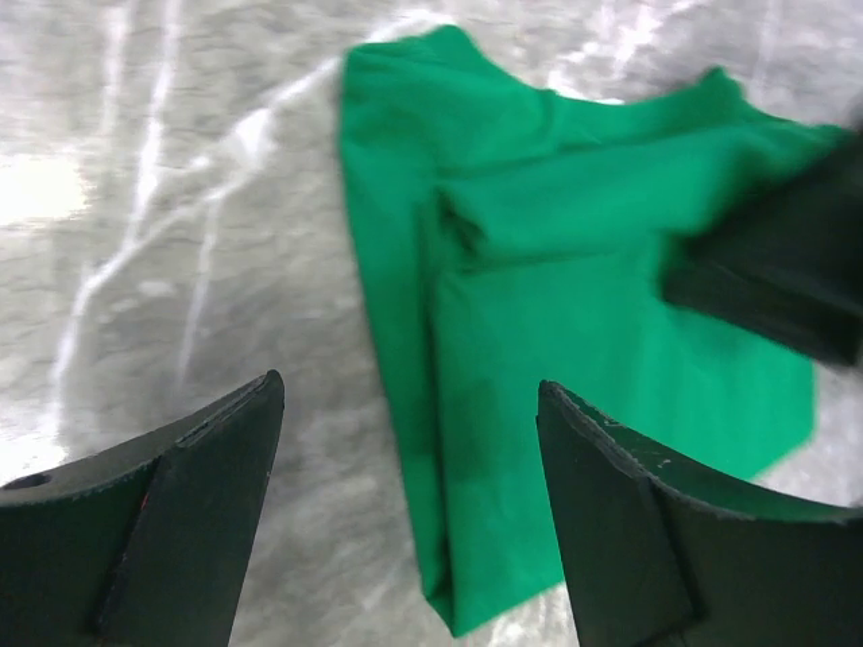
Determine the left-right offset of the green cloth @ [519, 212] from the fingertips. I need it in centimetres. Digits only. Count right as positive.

3.8

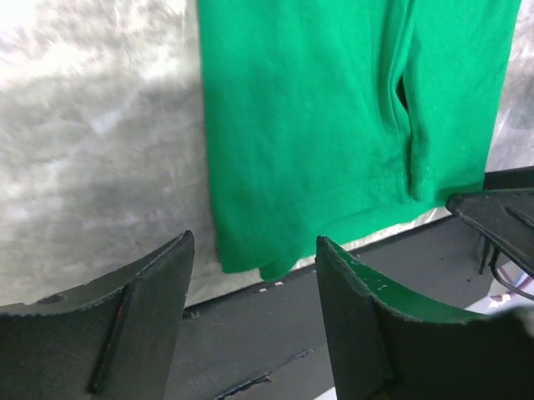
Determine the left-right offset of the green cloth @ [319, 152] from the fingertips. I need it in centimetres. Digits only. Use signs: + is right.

3.3

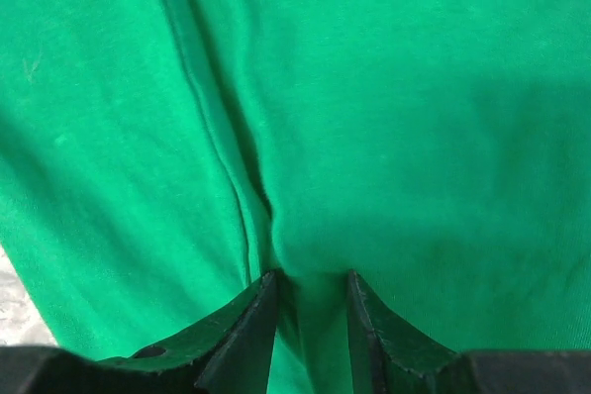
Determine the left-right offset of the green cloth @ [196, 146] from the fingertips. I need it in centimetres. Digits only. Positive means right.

-4.0

